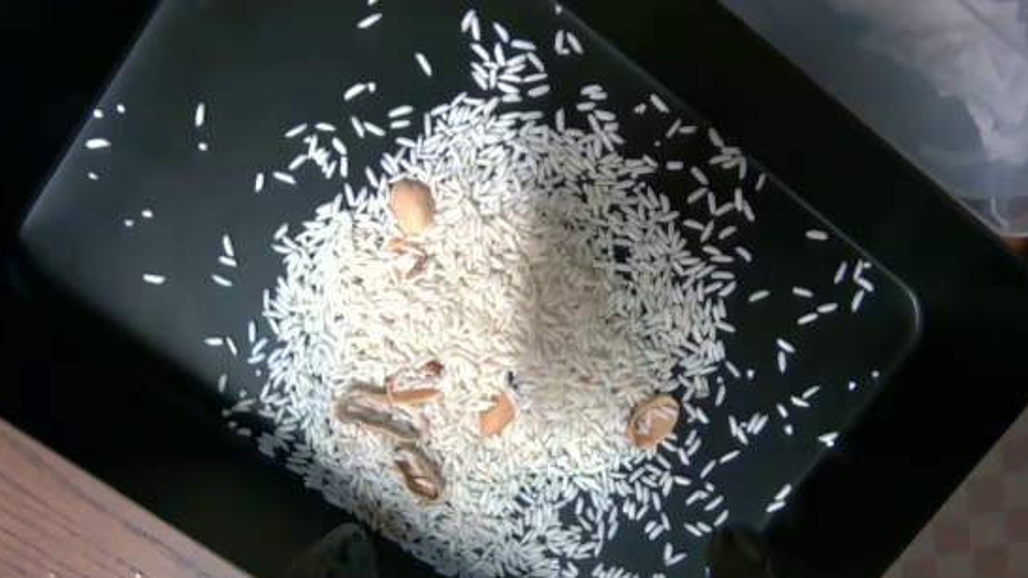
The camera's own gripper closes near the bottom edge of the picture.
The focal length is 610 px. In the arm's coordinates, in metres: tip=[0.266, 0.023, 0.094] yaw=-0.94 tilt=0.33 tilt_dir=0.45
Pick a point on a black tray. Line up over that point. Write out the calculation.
Black tray: pixel (895, 215)
Going straight down, the gripper lands at: (516, 408)
Error right in the picture ≈ 0.107 m
Error up in the picture ≈ 0.060 m
Picture right, in the arm's axes = (cos(yaw), sin(yaw)) = (cos(-0.94), sin(-0.94)) = (0.590, -0.808)
Picture up, in the arm's axes = (-sin(yaw), cos(yaw)) = (0.808, 0.590)
Move = error right · picture right + error up · picture up = 0.107 · (0.590, -0.808) + 0.060 · (0.808, 0.590) = (0.112, -0.051) m
Target = tip + move = (0.266, 0.023) + (0.112, -0.051) = (0.378, -0.028) m
Length of the move = √(0.112² + (-0.051)²) = 0.123 m
Lined up before moving (within 0.02 m)? 0.123 ≥ 0.02, so no
